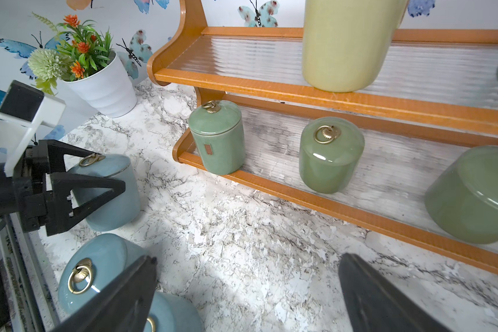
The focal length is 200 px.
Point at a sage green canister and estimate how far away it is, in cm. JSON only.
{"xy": [473, 197], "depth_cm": 18.8}
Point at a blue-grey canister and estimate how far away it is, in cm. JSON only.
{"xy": [108, 253], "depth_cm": 21.7}
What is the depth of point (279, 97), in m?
0.21
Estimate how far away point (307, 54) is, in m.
0.19
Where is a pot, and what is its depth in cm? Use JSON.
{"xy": [106, 89], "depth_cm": 44.5}
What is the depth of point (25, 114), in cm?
19.9
